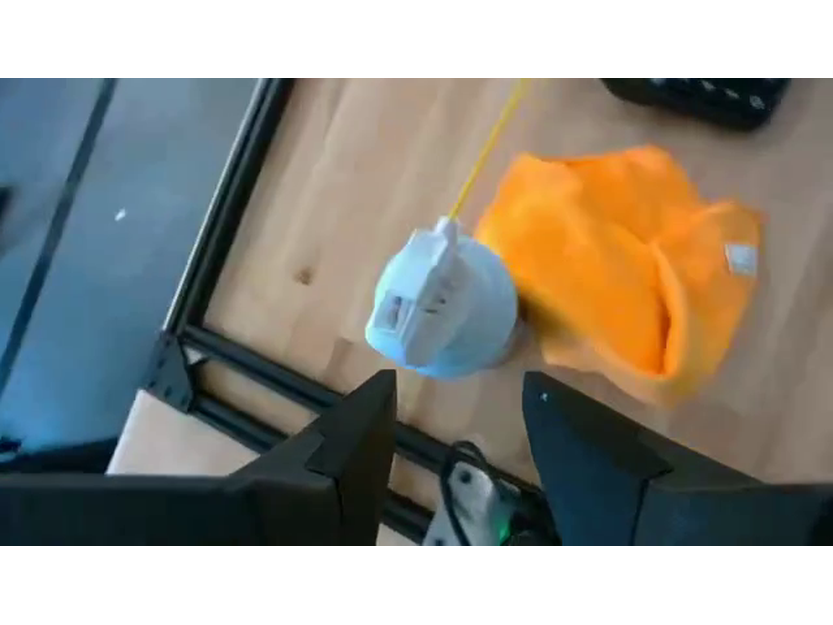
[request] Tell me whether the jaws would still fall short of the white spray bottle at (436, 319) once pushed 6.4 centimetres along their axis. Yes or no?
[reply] no
